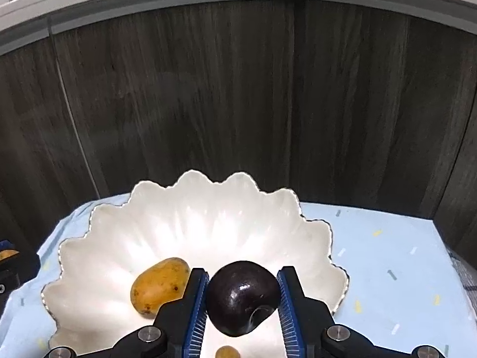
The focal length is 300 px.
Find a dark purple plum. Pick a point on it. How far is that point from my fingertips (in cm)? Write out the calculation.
Where the fingertips would meet: pixel (243, 281), depth ≈ 12.9 cm
Dark purple plum: pixel (242, 298), depth ≈ 9.9 cm
Forward = object depth − fingertip depth = 9.9 − 12.9 = -3.0 cm
Right of the fingertips ≈ -0.1 cm
Down from the fingertips ≈ -0.3 cm
Total distance = √(forward² + right² + down²) = √((-3.0)² + (-0.1)² + (-0.3)²) = 3.0 cm
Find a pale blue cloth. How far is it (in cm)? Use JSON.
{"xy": [394, 266], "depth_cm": 32.2}
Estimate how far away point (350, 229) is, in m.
0.37
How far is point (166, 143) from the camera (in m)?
0.55
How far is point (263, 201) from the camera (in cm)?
34.3
